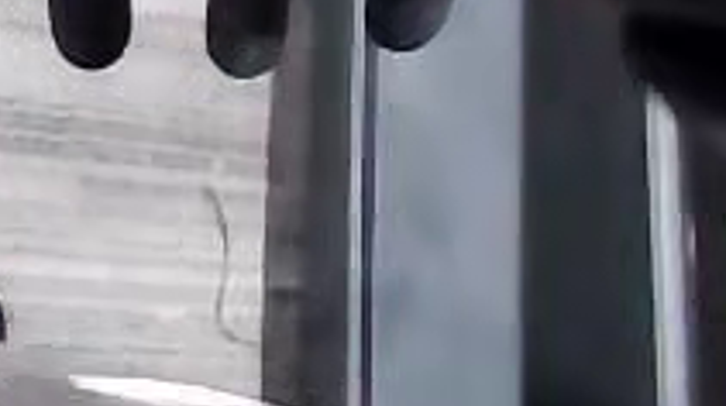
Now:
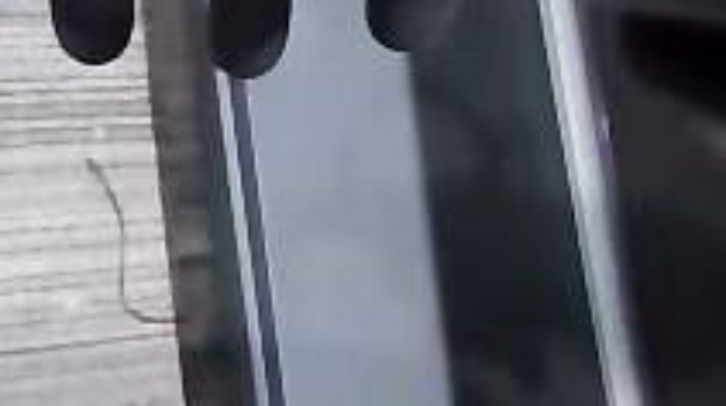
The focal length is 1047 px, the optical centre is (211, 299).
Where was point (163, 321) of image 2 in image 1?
[250, 344]
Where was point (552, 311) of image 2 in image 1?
[617, 389]
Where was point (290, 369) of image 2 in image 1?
[377, 401]
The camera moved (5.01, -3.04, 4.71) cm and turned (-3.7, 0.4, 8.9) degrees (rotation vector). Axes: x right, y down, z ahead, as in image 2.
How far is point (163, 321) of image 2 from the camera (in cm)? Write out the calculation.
Same point in image 1: (250, 344)
Lens distortion: small
With the camera's turn undone = (250, 344) rotated by (3.7, -0.4, -8.9) degrees = (244, 271)
Shift in x = 244 - 163 = 81 px
Pixels from centre = 244 - 211 = 33 px
Depth = (focal length * move right - pixels from centre * move ahead) / shift = (1047 * 5.01 - 33 * 4.71) / 81 = (5245.47 - 155.43) / 81 = 5090.04 / 81 = 62.8 cm
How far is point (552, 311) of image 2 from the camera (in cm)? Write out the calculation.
Same point in image 1: (617, 389)
Lens distortion: small
With the camera's turn undone = (617, 389) rotated by (3.7, -0.4, -8.9) degrees = (612, 258)
Shift in x = 612 - 552 = 60 px
Pixels from centre = 612 - 211 = 401 px
Depth = (focal length * move right - pixels from centre * move ahead) / shift = (1047 * 5.01 - 401 * 4.71) / 60 = (5245.47 - 1888.71) / 60 = 3356.76 / 60 = 55.9 cm
